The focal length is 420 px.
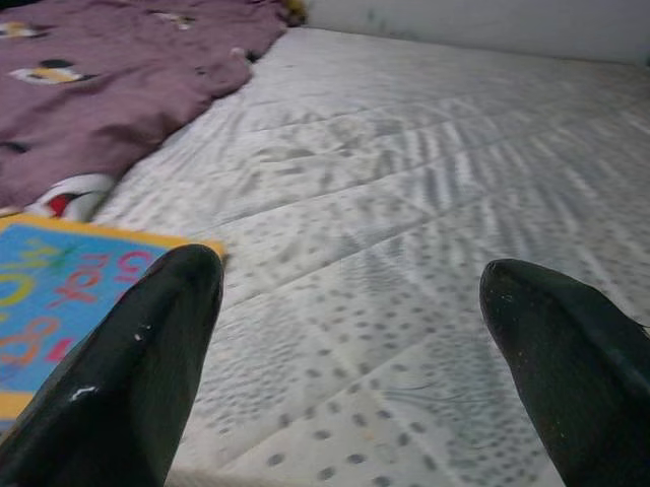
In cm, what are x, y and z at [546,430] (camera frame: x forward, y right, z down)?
(7.5, 4.0, 3.4)

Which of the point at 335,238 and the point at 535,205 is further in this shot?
the point at 535,205

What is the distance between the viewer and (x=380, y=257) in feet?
1.190

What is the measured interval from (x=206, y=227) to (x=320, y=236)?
104 mm

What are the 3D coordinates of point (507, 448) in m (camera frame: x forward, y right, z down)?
(0.231, 0.101, 0.115)

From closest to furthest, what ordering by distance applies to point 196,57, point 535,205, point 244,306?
point 244,306, point 535,205, point 196,57

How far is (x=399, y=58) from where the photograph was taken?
1.038m

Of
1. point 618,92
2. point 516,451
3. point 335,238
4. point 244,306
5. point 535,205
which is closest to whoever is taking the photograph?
point 516,451

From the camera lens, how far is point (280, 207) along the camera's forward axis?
16.42 inches

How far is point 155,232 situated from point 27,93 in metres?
0.364

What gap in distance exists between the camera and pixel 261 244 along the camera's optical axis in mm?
365

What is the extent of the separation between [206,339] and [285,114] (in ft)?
1.927

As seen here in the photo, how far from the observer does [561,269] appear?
37.1 centimetres

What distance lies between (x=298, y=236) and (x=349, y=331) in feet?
0.387

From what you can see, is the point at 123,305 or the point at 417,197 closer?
the point at 123,305

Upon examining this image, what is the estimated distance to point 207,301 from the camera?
90 millimetres

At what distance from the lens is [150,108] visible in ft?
1.729

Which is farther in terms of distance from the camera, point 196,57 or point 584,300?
point 196,57

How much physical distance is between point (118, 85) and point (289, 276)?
1.559ft

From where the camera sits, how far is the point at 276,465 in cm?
21.4

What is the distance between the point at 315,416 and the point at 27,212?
297mm

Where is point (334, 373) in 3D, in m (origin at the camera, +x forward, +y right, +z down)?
(0.262, 0.005, 0.082)

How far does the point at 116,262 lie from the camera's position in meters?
0.315
